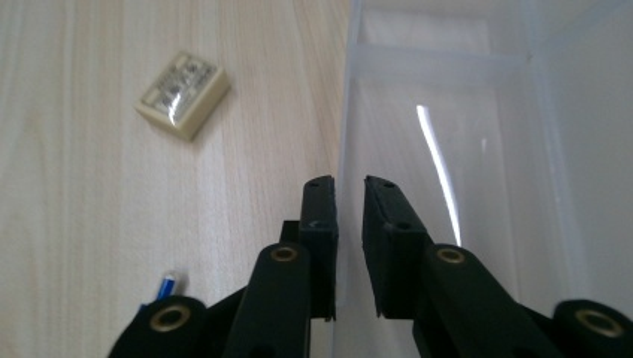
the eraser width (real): 0.9 inches
